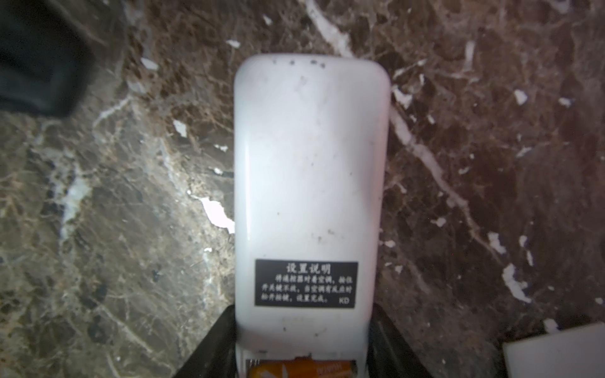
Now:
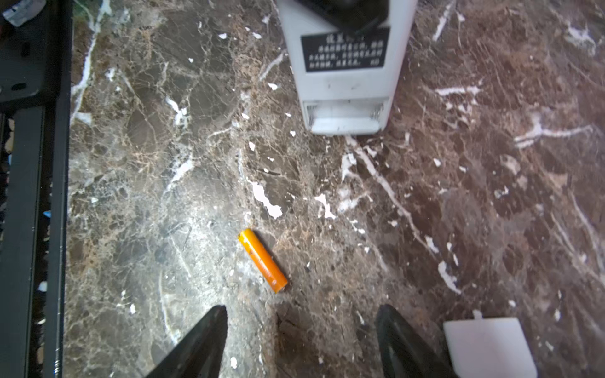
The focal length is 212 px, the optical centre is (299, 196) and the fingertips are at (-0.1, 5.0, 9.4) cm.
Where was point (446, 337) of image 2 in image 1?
[506, 361]
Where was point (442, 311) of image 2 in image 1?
[503, 328]
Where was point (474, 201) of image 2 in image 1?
[575, 159]
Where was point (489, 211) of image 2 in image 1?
[595, 173]
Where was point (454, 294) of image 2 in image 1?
[521, 304]
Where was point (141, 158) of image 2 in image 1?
out of view
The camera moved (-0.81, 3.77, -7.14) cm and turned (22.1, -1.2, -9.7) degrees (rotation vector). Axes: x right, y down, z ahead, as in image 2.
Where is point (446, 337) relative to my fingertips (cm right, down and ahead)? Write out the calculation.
Match in image 1: (506, 361)
Lens distortion: small
With the camera's turn undone = (506, 361) rotated by (-22.1, 1.2, 9.7) degrees = (596, 646)
Parallax in y = 646 − 337 = 309 px
Pixels from centre = 646 − 196 = 450 px
Depth = (focal length × move down − pixels from centre × move ahead) ÷ parallax = (212 × 3.77 − 450 × (-7.14)) ÷ 309 = (799.24 − (-3213)) ÷ 309 = 4012.24 ÷ 309 = 13.0 cm
Right of the camera ≈ 9.1 cm
Down from the camera ≈ 8.1 cm
From the fingertips = (right, down, depth) − fingertips = (9.1, 8.1, 13.0) − (-0.1, 5.0, 9.4) = (9.2, 3.1, 3.6) cm
Between the fingers? no
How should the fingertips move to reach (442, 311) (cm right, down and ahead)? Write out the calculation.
Match in image 1: (503, 328)
Lens distortion: small
With the camera's turn undone = (503, 328) rotated by (-22.1, 1.2, 9.7) degrees = (573, 558)
Parallax in y = 558 − 311 = 247 px
Pixels from centre = 558 − 196 = 362 px
Depth = (focal length × move down − pixels from centre × move ahead) ÷ parallax = (212 × 3.77 − 362 × (-7.14)) ÷ 247 = (799.24 − (-2584.68)) ÷ 247 = 3383.92 ÷ 247 = 13.7 cm
Right of the camera ≈ 9.3 cm
Down from the camera ≈ 7.0 cm
From the fingertips = (right, down, depth) − fingertips = (9.3, 7.0, 13.7) − (-0.1, 5.0, 9.4) = (9.4, 2.0, 4.3) cm
Between the fingers? no
